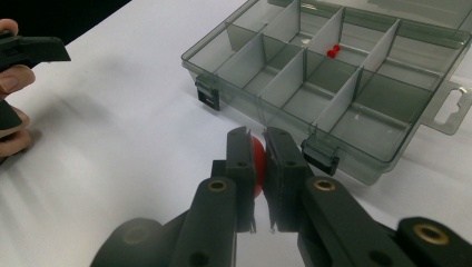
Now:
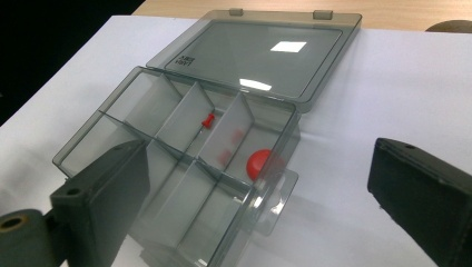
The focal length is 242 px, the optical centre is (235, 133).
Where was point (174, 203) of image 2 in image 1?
[336, 102]
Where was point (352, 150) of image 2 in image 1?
out of view
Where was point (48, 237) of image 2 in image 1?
on the gripper
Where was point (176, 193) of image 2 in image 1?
[342, 92]
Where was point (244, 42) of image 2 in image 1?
out of view
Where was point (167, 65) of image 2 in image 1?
out of view
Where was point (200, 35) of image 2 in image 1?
out of view
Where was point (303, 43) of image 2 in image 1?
out of view
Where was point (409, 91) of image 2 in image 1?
out of view
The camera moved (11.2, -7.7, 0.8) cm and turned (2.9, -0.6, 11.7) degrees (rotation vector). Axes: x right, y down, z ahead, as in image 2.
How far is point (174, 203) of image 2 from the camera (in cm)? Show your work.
In image 1: (336, 102)
Lens distortion: small
Without the rotation = (336, 102) rotated by (-2.9, 0.6, -11.7) degrees = (331, 94)
Shift in x = 331 - 174 = 157 px
Pixels from centre = 331 - 235 = 96 px
Depth = (focal length * move right - pixels from centre * move ahead) / shift = (242 * 11.2 - 96 * 0.8) / 157 = (2710.4 - 76.8) / 157 = 2633.6 / 157 = 16.8 cm
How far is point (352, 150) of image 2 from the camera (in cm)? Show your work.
In image 1: out of view, so can't triangulate
Estimated depth ≈ 17.9 cm
